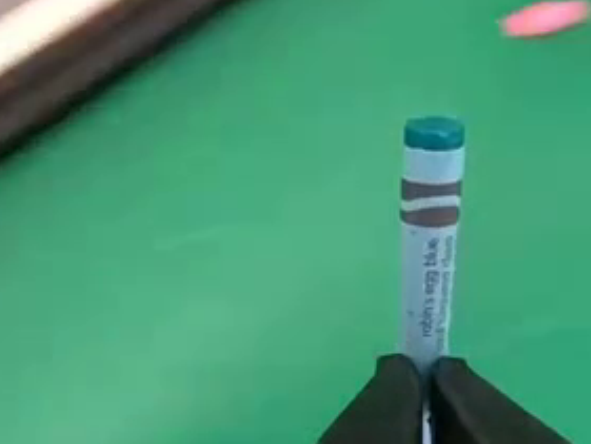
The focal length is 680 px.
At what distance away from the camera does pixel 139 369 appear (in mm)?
239

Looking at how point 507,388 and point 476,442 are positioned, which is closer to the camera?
point 476,442

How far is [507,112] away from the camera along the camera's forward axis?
29.9cm

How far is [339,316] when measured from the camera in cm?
25.7

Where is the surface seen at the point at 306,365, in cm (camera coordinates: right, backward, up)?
(0.4, -24.9, -5.3)

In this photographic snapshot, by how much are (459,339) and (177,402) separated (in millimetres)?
110

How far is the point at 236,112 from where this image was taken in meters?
0.276

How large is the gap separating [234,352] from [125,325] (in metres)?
0.039

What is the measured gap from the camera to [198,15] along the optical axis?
28.4 centimetres

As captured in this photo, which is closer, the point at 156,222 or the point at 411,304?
the point at 411,304

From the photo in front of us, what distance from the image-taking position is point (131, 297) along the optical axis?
0.810 ft

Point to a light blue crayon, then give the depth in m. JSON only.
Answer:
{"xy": [430, 236], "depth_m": 0.092}

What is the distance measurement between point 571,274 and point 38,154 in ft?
0.707

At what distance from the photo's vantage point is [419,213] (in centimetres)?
9.1

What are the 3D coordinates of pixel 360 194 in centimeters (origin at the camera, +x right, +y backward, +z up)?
(2.7, -27.4, 1.1)

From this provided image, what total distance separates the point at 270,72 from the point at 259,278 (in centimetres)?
8.6

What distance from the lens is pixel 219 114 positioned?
275 mm

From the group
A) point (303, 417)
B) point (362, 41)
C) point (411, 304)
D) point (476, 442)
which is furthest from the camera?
point (362, 41)
